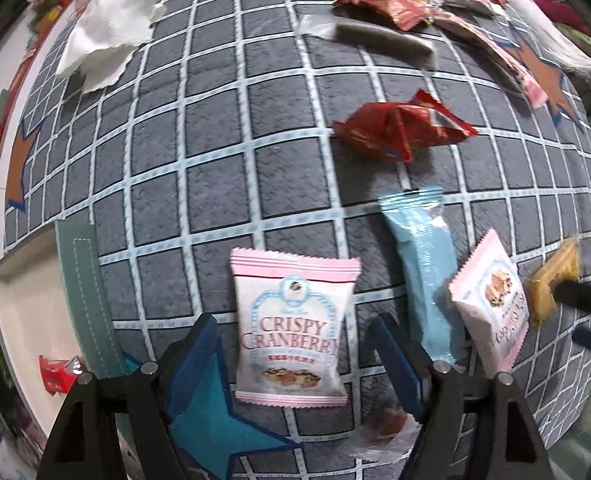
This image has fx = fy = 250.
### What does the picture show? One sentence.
Dark gripper jaws are held over a grey, grid-patterned fabric surface scattered with small wrapped snacks in several colours.

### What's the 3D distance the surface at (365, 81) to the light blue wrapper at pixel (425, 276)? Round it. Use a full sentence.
The distance from the surface at (365, 81) to the light blue wrapper at pixel (425, 276) is 11 centimetres.

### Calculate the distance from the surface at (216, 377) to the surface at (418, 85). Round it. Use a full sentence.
The distance of the surface at (216, 377) from the surface at (418, 85) is about 21 centimetres.

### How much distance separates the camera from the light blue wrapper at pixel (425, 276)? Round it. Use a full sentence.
The light blue wrapper at pixel (425, 276) appears at a camera distance of 11 centimetres.

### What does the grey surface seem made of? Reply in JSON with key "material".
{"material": "fabric"}

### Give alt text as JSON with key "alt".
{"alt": "Gripper jaws above assorted wrapped snacks on a grey checked cloth with star shapes"}

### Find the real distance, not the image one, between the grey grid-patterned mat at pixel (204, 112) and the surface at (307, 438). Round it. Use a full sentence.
Going straight from the grey grid-patterned mat at pixel (204, 112) to the surface at (307, 438) covers 21 centimetres.

